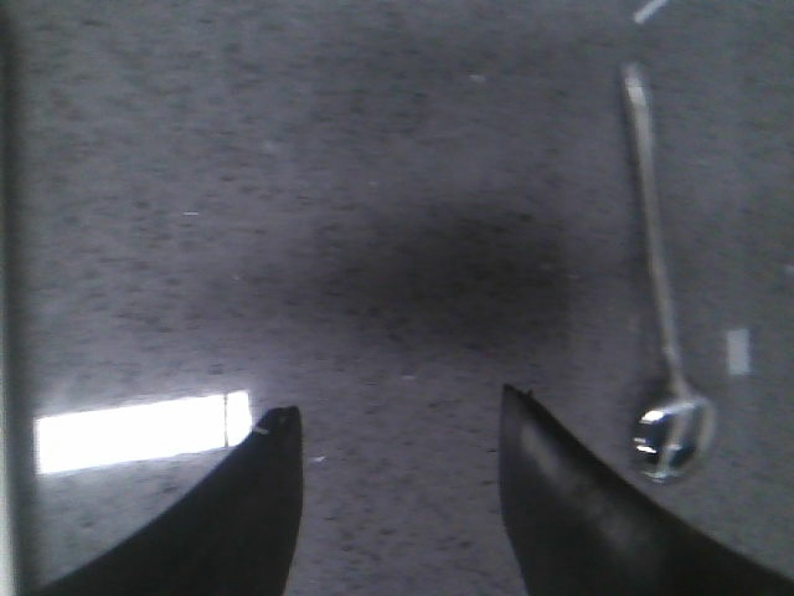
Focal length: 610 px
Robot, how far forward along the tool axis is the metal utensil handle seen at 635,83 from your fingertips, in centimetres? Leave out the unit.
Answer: 17.7
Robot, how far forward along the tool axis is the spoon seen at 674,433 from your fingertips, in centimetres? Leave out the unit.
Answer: 12.8
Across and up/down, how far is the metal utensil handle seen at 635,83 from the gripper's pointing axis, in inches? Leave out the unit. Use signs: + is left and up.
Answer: -3.9, 2.3
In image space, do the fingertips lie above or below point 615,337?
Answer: below
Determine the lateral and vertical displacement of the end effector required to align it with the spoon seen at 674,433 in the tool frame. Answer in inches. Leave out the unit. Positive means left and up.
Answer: -4.6, -3.2
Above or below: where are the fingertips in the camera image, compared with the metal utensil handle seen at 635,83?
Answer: below
